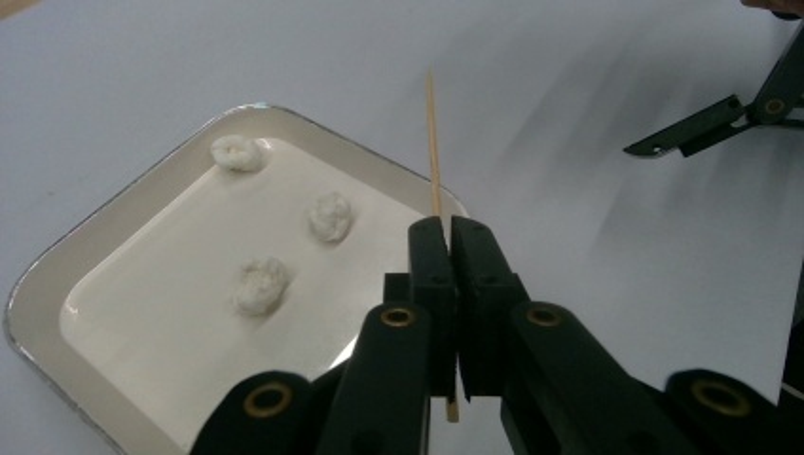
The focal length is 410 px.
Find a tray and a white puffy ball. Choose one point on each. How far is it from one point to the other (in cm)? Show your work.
Tray: at (126, 327), depth ~ 17.2 cm
White puffy ball: at (330, 211), depth ~ 18.6 cm
Difference across the image ~ 9.8 cm
Depth difference = 18.6 - 17.2 = 1.4 cm
Straight-line distance = sqrt(difference across the image**2 + depth difference**2) = sqrt(9.8**2 + 1.4**2) = 9.9 cm
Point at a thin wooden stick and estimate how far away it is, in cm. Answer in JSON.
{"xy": [431, 97], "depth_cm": 24.7}
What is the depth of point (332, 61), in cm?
27.0
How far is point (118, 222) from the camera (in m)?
0.189
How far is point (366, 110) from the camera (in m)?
0.245
